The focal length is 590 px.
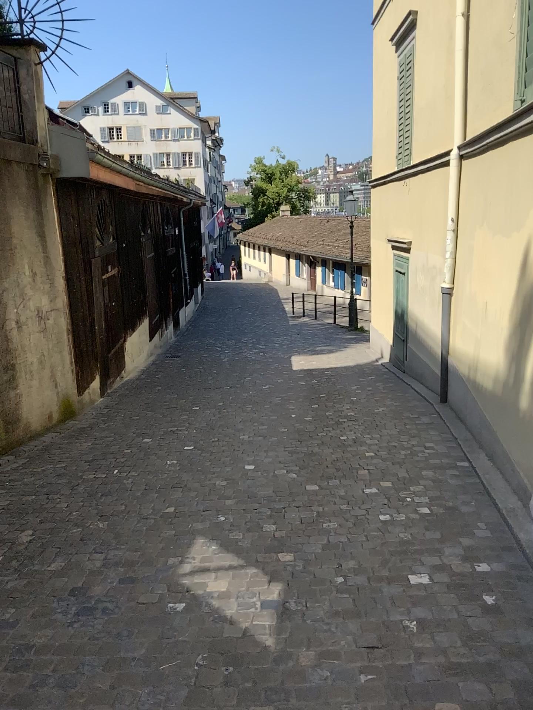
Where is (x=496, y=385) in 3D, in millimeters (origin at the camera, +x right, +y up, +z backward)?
(1739, -248, -4492)

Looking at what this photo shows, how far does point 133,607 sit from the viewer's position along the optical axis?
2.79 m

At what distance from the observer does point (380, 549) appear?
128 inches

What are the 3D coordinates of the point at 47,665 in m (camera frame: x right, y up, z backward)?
(-0.89, -1.26, -2.39)

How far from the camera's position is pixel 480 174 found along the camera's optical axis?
488cm

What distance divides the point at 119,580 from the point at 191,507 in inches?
40.6

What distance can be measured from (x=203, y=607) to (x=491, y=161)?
150 inches

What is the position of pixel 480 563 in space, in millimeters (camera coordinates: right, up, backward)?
(1087, -1075, -3027)

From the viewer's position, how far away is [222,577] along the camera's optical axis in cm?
303

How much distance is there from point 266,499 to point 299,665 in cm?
189

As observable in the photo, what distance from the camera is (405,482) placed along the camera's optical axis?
4.31 metres

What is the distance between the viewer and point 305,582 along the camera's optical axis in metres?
2.93

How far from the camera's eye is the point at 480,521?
3537 mm

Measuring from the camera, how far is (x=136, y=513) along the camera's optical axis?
403cm

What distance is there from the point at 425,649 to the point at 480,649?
217mm

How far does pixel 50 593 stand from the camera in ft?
9.82
